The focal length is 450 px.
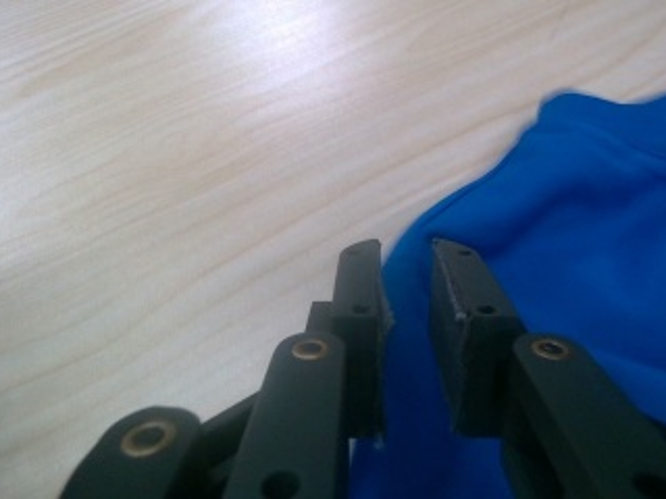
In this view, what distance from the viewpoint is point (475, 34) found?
0.20 meters

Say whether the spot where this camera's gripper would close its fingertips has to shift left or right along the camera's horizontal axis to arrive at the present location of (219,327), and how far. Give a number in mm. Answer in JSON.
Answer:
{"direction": "left", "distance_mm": 53}

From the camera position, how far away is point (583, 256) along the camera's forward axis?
0.13m

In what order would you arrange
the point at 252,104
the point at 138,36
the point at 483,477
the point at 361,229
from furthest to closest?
the point at 138,36
the point at 252,104
the point at 361,229
the point at 483,477

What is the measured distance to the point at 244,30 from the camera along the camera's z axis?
20.8 cm

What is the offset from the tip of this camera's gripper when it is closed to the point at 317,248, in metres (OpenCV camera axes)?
(-0.022, -0.008, 0.042)

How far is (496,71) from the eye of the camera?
18.6cm

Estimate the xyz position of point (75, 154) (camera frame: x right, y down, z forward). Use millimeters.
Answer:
(-100, -37, 182)

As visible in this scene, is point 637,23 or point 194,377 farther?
point 637,23

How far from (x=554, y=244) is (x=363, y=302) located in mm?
79

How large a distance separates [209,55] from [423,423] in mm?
177

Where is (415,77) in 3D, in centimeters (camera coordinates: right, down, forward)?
(3.5, -7.2, 18.7)

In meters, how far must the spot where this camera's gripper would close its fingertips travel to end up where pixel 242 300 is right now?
0.06

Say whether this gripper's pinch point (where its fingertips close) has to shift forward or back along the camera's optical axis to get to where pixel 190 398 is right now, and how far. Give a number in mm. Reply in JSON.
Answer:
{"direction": "forward", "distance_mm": 23}

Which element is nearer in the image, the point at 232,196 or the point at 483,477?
the point at 483,477

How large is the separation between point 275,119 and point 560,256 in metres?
0.12

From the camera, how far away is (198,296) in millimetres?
150

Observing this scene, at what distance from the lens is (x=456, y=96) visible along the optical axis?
181 mm

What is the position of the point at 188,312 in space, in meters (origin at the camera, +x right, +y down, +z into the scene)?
(-0.046, 0.020, 0.148)

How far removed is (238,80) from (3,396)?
0.460ft

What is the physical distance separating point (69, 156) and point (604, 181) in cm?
19.4

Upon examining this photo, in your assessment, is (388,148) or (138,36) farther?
(138,36)

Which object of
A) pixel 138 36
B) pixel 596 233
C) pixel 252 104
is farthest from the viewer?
pixel 138 36

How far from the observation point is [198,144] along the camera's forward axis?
17.9 centimetres

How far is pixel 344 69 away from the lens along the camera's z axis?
19.3 cm

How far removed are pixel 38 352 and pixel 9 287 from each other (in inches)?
1.09

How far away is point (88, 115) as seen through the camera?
191 mm
